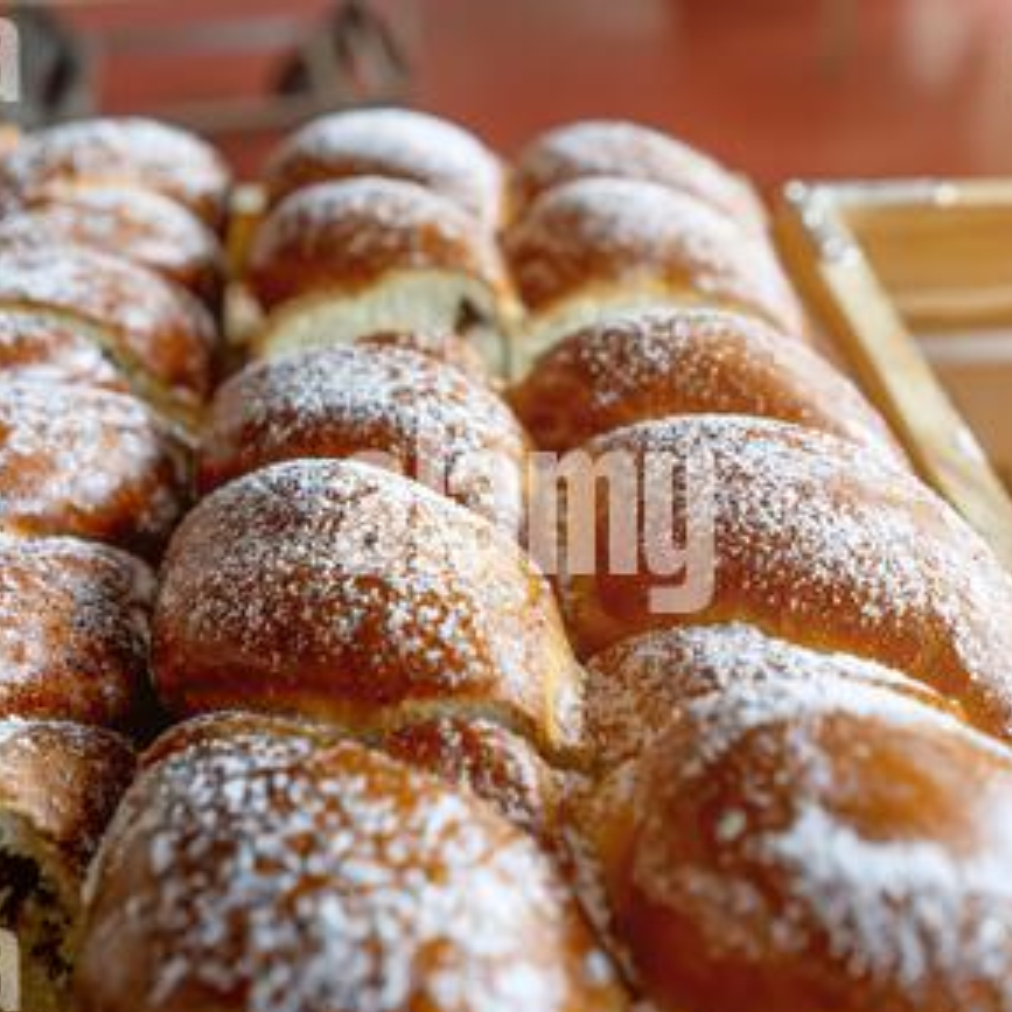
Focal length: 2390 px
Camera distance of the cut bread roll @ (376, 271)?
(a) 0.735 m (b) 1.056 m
a
